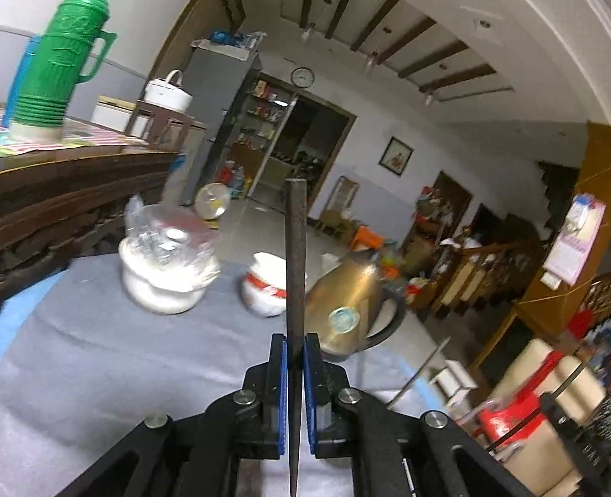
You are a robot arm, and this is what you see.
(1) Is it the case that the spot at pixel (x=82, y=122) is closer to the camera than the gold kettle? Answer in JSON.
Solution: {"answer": false}
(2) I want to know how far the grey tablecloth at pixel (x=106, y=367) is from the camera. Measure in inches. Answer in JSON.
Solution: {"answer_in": 10.9}
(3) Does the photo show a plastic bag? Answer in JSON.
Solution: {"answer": true}
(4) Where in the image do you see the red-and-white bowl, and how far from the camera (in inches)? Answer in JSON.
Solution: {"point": [265, 291], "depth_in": 21.1}
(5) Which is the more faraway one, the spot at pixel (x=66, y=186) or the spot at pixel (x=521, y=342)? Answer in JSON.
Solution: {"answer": "spot at pixel (x=521, y=342)"}
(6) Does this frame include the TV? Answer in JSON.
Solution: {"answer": false}
